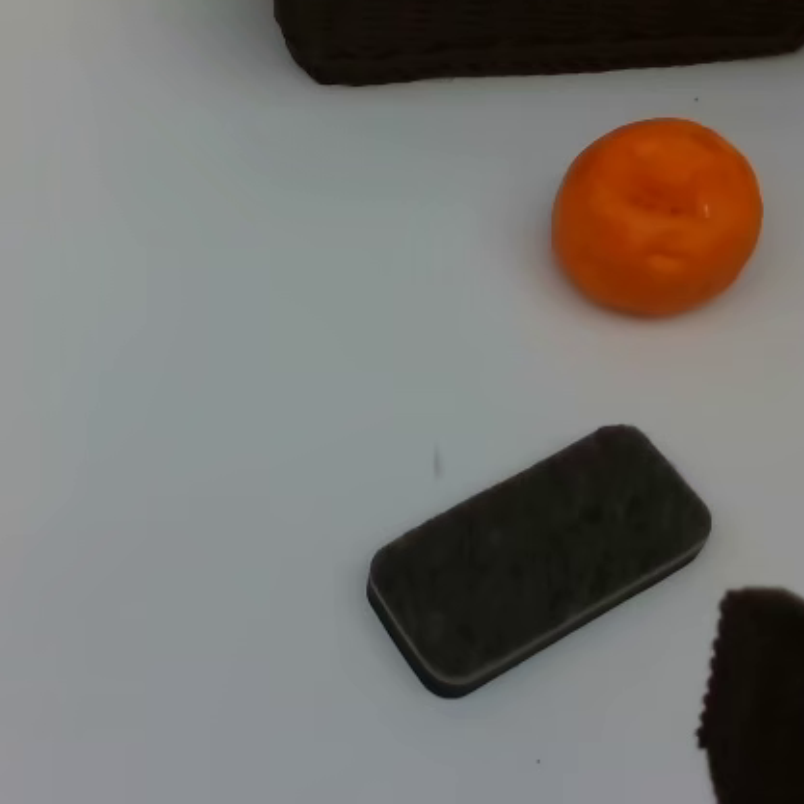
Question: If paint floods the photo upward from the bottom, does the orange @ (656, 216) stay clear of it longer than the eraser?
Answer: yes

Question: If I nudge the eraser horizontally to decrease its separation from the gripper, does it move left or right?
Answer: left

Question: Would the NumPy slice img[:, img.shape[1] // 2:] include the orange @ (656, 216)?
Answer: yes

